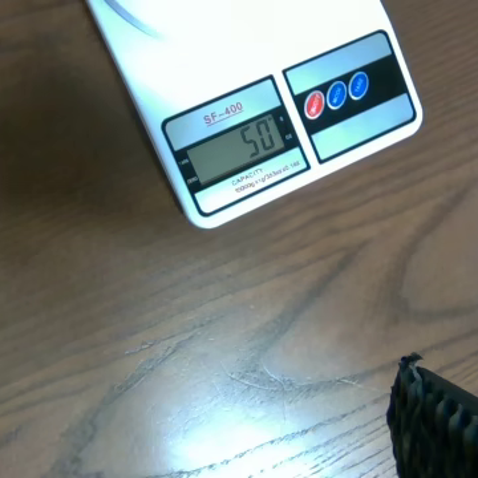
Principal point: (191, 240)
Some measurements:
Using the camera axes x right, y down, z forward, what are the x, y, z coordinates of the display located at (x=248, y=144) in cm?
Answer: (3.0, -5.1, 23.1)
